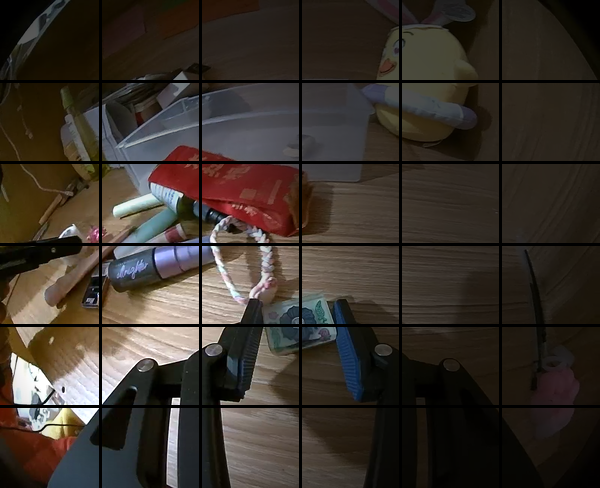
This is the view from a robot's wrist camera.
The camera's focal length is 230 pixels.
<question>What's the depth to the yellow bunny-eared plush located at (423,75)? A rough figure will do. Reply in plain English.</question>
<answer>The scene depth at the yellow bunny-eared plush located at (423,75) is 17 cm.</answer>
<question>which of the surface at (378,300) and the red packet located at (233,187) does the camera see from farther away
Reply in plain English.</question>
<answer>For the surface at (378,300) versus the red packet located at (233,187), the deeper object is the red packet located at (233,187).</answer>
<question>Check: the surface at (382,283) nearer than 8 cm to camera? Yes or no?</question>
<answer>no</answer>
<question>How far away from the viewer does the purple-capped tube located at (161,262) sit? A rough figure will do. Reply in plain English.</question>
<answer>From where the picture was taken, the purple-capped tube located at (161,262) is about 14 cm away.</answer>
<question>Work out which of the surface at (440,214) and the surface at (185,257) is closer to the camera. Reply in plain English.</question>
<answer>Comparing the surface at (440,214) with the surface at (185,257), the nearer to the camera is the surface at (185,257).</answer>
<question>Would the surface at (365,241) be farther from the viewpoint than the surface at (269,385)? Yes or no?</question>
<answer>yes</answer>
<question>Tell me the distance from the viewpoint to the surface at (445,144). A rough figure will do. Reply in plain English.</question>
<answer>The range from the camera to the surface at (445,144) is 26 cm.</answer>
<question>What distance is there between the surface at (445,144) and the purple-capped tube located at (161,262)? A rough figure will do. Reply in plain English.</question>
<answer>Measured point to point, the surface at (445,144) and the purple-capped tube located at (161,262) are 38 cm apart.</answer>
